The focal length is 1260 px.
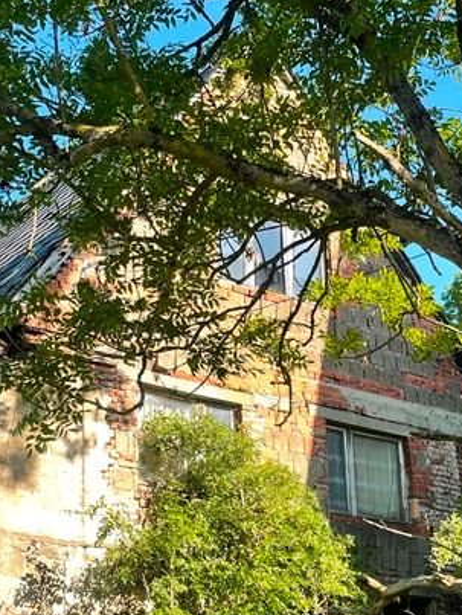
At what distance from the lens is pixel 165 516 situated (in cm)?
1230

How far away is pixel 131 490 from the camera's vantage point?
13328 millimetres

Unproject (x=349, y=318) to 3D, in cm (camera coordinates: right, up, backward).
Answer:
(159, -14, -1678)

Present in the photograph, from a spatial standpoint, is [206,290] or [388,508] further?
[388,508]

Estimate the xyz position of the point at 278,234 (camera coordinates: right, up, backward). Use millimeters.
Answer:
(622, 963, -16489)

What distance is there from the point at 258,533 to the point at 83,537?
5.90 ft

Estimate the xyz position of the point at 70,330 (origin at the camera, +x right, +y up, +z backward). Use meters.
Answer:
(-1.24, -0.18, -9.76)

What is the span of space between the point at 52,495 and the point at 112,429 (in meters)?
1.07

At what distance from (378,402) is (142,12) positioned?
27.4 feet

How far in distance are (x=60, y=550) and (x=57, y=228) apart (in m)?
3.68

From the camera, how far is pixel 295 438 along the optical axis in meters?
15.3

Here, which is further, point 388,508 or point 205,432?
point 388,508

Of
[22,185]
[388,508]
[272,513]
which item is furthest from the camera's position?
[388,508]

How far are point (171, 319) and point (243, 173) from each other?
1.91 m

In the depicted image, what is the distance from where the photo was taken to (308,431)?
612 inches

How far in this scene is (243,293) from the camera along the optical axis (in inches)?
596

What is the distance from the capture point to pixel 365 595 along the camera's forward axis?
13.2 metres

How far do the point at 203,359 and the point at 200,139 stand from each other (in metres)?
2.80

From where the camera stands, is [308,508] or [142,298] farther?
[308,508]

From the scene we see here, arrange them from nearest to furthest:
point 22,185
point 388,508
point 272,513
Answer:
point 22,185, point 272,513, point 388,508

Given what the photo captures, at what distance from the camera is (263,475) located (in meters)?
12.8

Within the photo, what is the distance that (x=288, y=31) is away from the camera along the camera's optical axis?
350 inches

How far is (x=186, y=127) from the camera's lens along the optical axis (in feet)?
28.4
